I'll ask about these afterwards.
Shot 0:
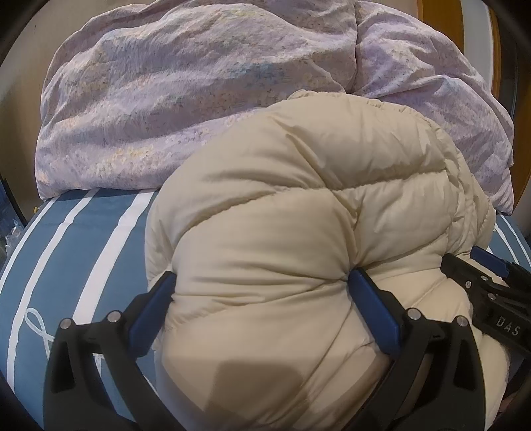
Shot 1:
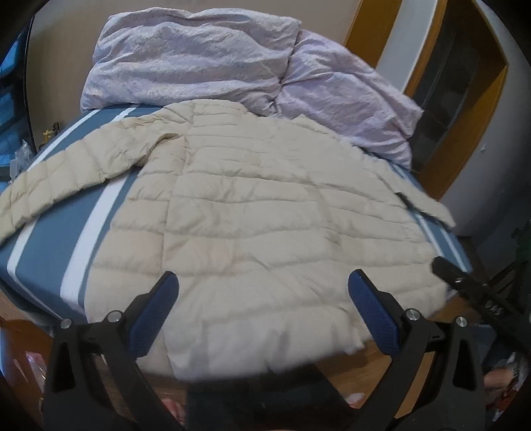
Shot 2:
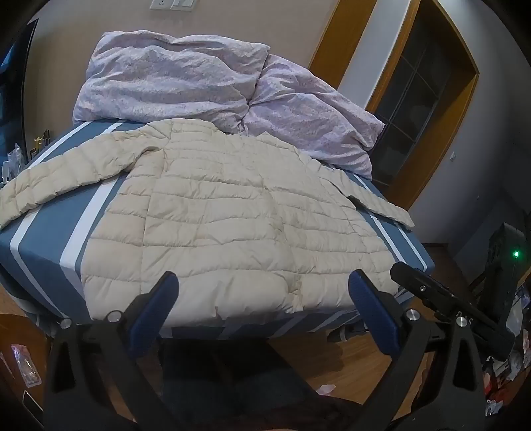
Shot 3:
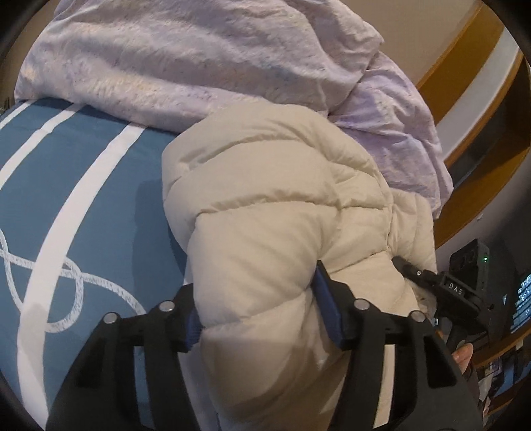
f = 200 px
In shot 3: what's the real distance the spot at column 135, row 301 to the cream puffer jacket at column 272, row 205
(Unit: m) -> 0.118
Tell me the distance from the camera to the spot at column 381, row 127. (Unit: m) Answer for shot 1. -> 0.542
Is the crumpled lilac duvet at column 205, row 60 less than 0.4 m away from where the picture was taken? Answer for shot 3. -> Yes
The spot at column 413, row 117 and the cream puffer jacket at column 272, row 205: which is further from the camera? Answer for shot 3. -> spot at column 413, row 117
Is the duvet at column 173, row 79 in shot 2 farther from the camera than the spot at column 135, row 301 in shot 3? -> Yes
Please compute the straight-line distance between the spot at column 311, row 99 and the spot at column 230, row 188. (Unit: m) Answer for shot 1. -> 0.456
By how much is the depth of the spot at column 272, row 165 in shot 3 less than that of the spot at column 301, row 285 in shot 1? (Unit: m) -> 0.065
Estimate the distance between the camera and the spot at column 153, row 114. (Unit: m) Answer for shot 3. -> 0.216
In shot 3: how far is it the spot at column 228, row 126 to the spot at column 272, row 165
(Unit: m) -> 0.045
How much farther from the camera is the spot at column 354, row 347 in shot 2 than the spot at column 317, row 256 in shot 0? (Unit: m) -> 0.782
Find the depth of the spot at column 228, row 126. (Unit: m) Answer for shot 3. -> 0.127
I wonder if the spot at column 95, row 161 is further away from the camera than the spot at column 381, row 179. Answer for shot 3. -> No
